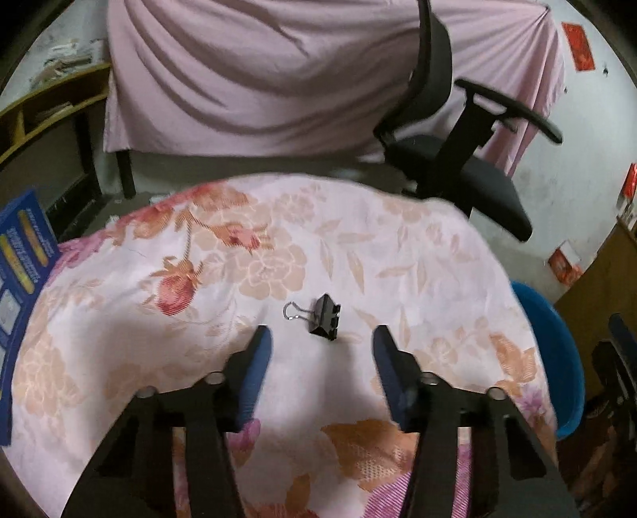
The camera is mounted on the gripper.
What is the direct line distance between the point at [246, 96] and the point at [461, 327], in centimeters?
The distance from the point at [246, 96] to the point at [461, 327] is 89.7 centimeters.
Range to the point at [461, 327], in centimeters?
Looking through the camera, the point at [461, 327] is about 15.6 centimeters away.
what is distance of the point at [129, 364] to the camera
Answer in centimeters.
The range from the camera to the point at [129, 364] is 9.2 centimeters.
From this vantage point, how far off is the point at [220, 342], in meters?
In camera coordinates, the point at [220, 342] has a depth of 0.121 meters.
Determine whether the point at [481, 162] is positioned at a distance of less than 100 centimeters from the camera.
yes
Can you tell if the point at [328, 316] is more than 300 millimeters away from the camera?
no
